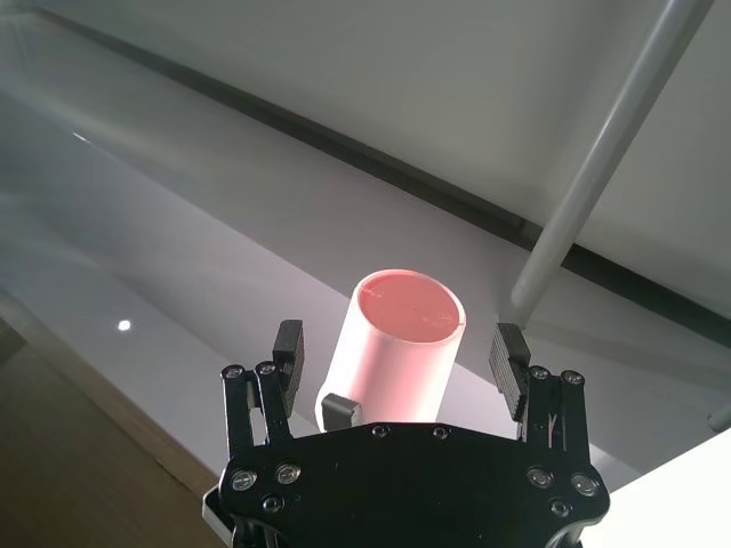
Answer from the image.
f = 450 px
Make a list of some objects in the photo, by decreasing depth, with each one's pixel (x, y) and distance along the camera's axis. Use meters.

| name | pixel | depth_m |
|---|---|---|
| white metal pole | [677, 22] | 0.463 |
| pink cup | [401, 332] | 0.197 |

